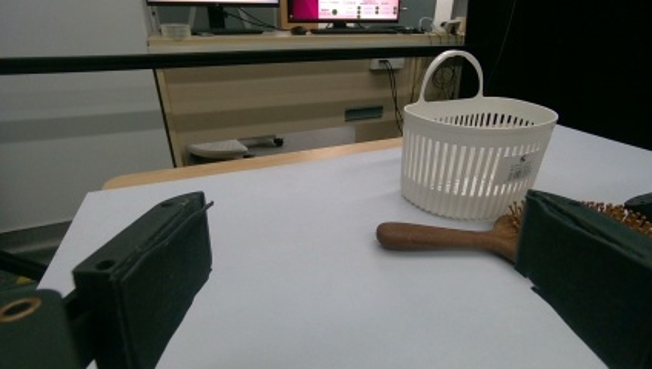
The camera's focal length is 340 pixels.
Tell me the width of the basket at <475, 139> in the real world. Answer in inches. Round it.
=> 6 in.
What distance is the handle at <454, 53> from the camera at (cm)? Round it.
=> 36 cm.
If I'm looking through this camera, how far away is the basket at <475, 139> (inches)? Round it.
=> 12 in.
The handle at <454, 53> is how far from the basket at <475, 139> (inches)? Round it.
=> 5 in.
